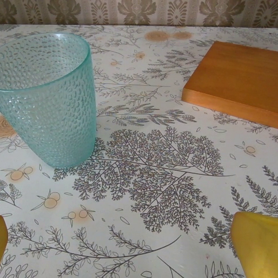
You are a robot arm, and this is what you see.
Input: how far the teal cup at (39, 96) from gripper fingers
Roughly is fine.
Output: around 9 centimetres
